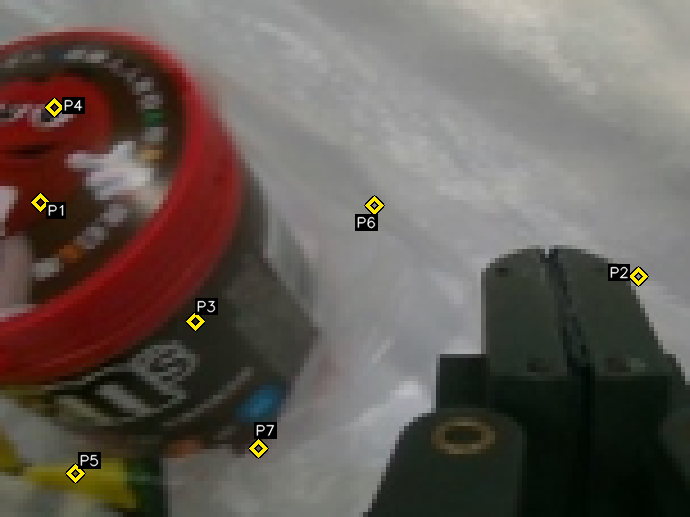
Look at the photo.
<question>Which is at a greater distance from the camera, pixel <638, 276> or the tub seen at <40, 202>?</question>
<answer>Pixel <638, 276>.</answer>
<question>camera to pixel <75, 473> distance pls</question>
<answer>Around 7.1 inches.</answer>
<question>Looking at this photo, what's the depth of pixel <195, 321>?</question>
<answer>Around 5.6 inches.</answer>
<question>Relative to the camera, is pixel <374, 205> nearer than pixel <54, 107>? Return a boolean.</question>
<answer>False</answer>
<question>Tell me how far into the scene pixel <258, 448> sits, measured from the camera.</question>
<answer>Around 7.2 inches.</answer>
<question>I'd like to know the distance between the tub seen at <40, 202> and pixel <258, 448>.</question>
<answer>Around 3.1 inches.</answer>
